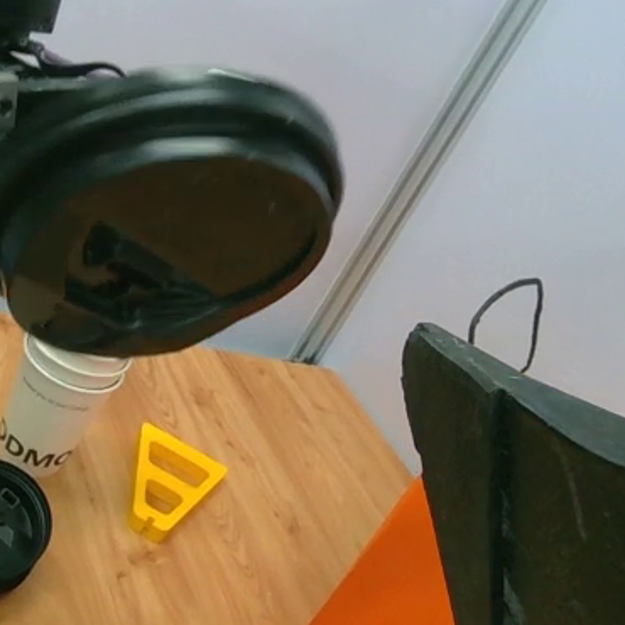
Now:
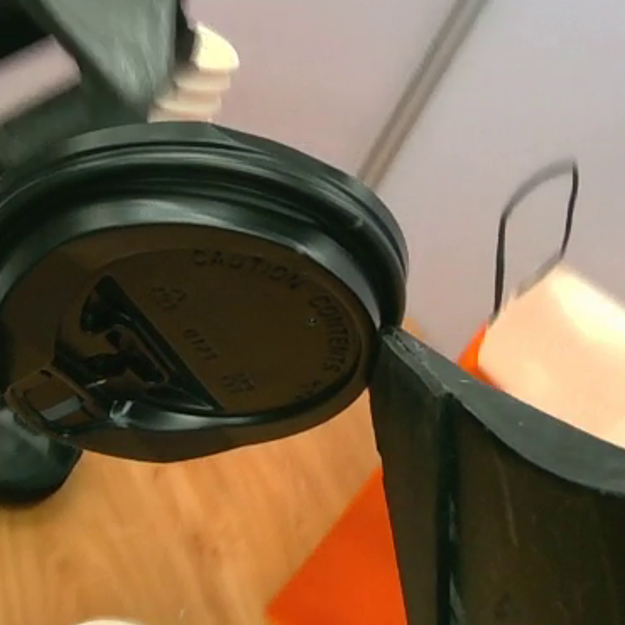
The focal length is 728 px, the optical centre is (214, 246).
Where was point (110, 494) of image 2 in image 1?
[73, 594]
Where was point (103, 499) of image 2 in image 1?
[65, 599]
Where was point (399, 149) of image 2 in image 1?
[374, 267]
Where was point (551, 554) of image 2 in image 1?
on the gripper
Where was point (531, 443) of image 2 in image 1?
on the gripper
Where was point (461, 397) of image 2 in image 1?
on the gripper
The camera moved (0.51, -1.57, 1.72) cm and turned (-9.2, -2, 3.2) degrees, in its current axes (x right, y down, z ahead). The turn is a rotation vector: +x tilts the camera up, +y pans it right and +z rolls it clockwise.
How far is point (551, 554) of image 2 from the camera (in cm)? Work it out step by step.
Match in image 1: it moves with the camera, so can't triangulate
Depth by eye: about 6.5 cm
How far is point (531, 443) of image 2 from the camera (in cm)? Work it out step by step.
Match in image 1: it moves with the camera, so can't triangulate
Depth by eye: about 8.2 cm
